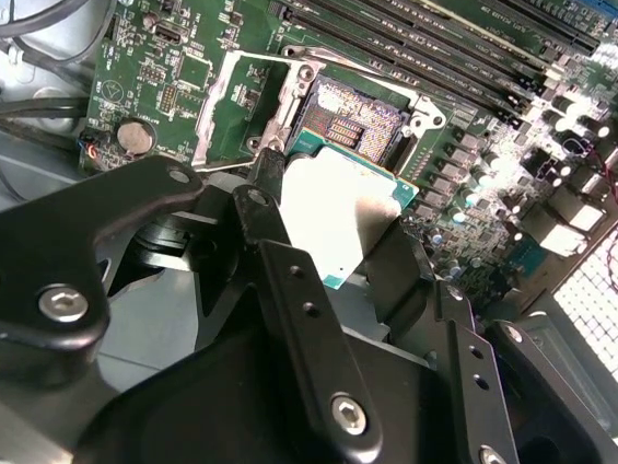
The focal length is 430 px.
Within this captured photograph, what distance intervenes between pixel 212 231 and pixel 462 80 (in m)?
0.19

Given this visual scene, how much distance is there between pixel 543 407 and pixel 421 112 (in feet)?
0.62

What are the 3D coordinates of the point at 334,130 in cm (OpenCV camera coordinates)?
(1.5, -6.0, 25.6)

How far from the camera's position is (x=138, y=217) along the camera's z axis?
89 millimetres

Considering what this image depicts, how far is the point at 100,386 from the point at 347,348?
0.04 metres

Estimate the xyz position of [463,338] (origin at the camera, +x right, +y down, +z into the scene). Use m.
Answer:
(0.035, 0.025, 0.100)

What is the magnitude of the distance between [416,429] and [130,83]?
235 millimetres

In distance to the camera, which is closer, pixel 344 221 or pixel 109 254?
pixel 109 254

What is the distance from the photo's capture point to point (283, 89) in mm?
237

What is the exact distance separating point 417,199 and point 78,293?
24.4 cm

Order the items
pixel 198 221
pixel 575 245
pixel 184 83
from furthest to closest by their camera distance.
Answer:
pixel 575 245 > pixel 184 83 > pixel 198 221

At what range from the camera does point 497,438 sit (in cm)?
7.5

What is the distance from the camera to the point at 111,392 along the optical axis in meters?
0.07

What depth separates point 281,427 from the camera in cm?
6.6

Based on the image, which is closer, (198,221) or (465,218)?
(198,221)

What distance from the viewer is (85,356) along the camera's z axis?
0.203 feet

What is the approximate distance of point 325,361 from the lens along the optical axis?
0.233 feet

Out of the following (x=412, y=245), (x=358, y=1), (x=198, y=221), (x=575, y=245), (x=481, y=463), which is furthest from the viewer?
(x=575, y=245)

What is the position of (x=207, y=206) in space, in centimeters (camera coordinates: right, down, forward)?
(-2.6, -0.7, 11.0)

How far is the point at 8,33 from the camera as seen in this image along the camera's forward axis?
16.3 centimetres

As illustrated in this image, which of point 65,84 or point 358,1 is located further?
point 65,84

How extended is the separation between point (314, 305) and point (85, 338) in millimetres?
39

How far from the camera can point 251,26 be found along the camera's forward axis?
226 millimetres
